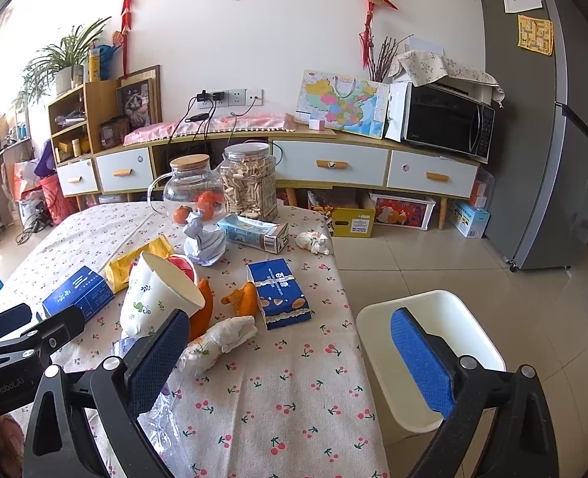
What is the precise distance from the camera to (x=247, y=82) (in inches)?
40.77

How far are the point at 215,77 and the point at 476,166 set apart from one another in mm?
1353

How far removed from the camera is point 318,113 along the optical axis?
1.05 m

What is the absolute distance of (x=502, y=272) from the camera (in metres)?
0.84

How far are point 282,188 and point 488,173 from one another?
1.07 meters

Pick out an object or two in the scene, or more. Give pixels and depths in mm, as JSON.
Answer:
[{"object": "flattened pale blue box", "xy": [252, 231], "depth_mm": 399}, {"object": "smaller blue biscuit box", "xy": [280, 292], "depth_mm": 307}, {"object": "small tissue wad", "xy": [312, 241], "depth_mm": 412}, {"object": "white bin", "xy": [468, 326], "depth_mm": 343}, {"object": "wadded white wrapper", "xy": [219, 342], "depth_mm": 224}]

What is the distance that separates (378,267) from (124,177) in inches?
48.27

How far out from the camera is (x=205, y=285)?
27.5 centimetres

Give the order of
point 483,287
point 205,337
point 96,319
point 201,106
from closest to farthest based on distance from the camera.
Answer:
1. point 205,337
2. point 96,319
3. point 483,287
4. point 201,106

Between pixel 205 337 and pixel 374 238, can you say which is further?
pixel 374 238

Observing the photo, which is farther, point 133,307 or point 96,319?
point 96,319

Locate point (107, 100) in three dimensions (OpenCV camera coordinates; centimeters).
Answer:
(-102.3, -77.1, 90.9)

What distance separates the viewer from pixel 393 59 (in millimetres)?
880

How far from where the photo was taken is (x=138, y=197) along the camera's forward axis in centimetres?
109.4

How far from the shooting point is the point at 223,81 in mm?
1028

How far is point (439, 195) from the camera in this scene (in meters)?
1.03

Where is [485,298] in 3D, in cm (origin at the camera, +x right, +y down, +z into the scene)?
(74.0, 22.6, 72.3)

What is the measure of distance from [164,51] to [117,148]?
59.2 cm
